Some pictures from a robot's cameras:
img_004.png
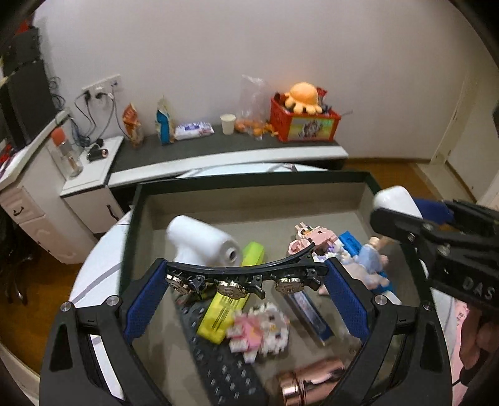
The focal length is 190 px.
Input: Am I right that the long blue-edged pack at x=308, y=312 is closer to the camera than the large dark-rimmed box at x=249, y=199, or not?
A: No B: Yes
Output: B
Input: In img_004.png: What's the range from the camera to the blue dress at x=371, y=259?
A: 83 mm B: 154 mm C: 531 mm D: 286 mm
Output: B
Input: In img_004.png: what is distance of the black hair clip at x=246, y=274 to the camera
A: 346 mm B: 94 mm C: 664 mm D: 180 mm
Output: B
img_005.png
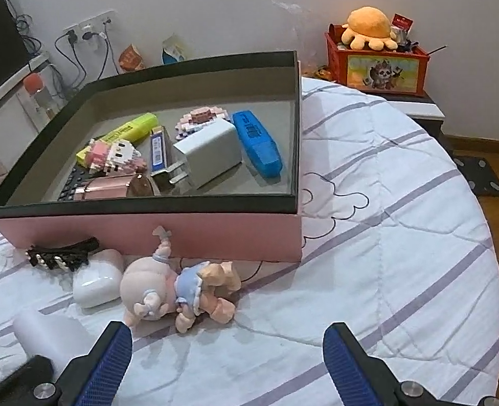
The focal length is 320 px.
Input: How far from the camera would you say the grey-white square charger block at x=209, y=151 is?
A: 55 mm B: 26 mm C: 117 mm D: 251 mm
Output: D
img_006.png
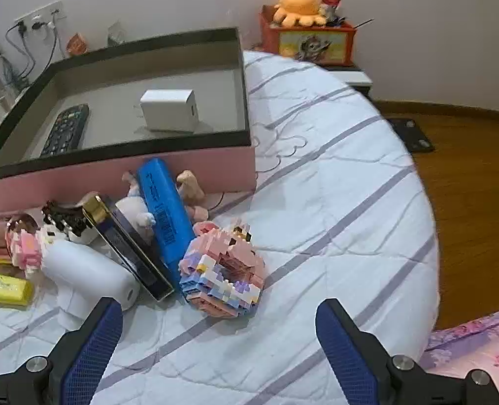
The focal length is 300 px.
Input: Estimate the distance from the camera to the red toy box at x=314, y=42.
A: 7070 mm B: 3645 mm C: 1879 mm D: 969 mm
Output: D
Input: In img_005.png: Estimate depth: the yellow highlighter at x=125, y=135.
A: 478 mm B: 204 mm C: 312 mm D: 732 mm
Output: C
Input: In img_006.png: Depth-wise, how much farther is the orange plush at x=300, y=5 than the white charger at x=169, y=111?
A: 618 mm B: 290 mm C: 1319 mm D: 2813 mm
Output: A
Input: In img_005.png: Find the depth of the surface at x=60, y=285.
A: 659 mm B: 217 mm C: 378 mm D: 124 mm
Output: B
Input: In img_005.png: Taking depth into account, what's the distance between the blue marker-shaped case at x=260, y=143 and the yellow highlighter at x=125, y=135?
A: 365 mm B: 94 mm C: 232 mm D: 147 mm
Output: D
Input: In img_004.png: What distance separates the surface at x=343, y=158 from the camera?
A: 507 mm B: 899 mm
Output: B
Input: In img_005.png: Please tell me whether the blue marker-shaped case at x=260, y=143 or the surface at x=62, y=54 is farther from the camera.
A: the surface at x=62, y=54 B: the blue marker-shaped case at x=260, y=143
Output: A
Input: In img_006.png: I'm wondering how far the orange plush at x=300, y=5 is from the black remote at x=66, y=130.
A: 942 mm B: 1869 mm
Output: A
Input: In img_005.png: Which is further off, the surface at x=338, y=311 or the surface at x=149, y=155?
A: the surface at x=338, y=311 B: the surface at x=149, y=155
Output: B
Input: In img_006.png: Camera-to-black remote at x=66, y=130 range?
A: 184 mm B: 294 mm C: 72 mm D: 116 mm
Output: B
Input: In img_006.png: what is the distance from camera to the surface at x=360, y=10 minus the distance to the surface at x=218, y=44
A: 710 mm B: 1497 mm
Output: A
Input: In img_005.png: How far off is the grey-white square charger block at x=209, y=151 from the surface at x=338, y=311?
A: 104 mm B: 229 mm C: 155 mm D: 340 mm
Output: C
